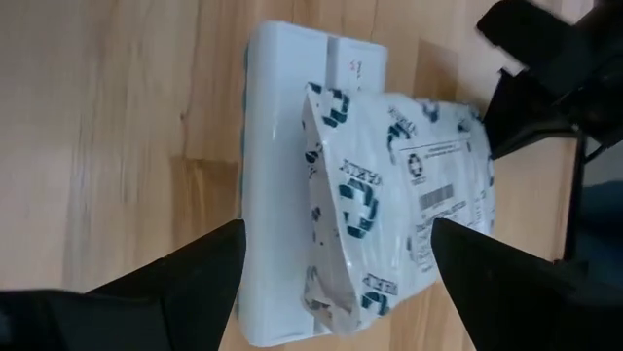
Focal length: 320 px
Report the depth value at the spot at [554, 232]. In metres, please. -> 0.340 m
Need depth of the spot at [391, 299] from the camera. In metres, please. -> 0.145 m
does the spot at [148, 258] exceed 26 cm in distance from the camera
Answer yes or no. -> no
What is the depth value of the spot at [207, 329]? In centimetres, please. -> 7.9 cm
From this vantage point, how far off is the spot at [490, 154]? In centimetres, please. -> 24.4 cm
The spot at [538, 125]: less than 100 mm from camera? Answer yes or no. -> no
